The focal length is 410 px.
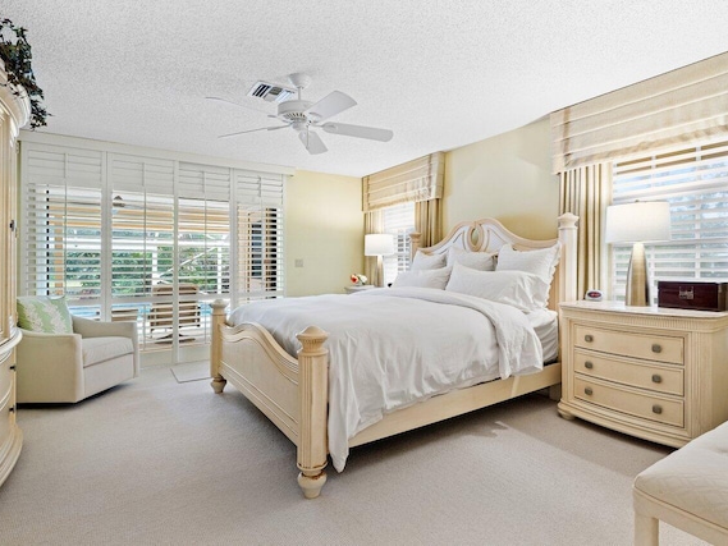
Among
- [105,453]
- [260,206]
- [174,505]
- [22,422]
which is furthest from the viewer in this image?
[260,206]

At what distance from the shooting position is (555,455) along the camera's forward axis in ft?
7.99

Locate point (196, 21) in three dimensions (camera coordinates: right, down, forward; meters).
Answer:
(-0.93, -1.41, 2.31)

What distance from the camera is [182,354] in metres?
5.03

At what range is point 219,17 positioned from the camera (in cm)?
227

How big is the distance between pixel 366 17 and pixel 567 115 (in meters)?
2.09

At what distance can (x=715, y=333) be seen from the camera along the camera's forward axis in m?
2.30

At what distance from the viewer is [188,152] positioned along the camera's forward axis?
4.99 meters

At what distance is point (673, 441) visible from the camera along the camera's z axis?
2360mm

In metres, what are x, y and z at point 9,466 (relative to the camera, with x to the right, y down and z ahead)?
(-1.93, 1.05, 2.30)

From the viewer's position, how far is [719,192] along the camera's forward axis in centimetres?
270

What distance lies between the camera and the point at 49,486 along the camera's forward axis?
2.24 meters

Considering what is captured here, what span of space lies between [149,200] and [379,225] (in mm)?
3013

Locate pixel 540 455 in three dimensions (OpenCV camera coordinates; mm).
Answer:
(1079, 1116, 2443)

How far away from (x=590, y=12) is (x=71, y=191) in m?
4.95

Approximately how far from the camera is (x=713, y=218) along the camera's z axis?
2719 millimetres

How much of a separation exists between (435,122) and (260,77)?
1.66 m

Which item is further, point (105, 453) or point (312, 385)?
point (105, 453)

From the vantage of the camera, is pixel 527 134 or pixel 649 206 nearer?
pixel 649 206

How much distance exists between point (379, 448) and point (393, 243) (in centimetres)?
354

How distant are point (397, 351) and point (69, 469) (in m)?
2.00

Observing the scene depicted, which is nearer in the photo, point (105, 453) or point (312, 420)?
point (312, 420)

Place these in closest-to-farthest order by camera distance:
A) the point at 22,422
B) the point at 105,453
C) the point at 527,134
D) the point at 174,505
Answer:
1. the point at 174,505
2. the point at 105,453
3. the point at 22,422
4. the point at 527,134
